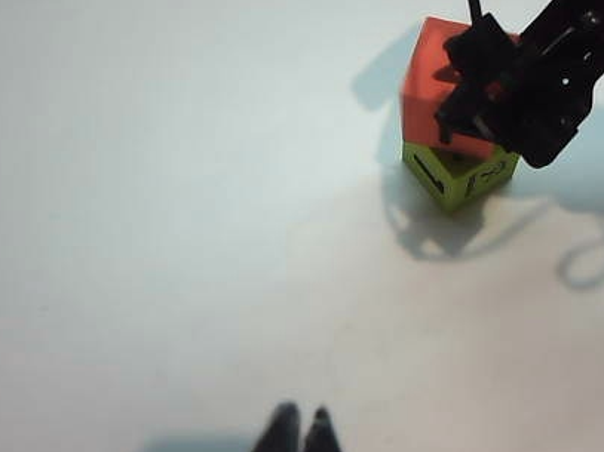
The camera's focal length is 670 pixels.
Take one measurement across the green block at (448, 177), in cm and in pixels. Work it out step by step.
Actual size ≈ 5.6 cm
Endpoints: (414, 175), (504, 181)
Size in pixels = √((504 - 414)² + (181 - 175)²) = 90 px
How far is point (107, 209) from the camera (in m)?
0.43
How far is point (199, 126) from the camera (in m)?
0.46
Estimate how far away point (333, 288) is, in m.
0.40
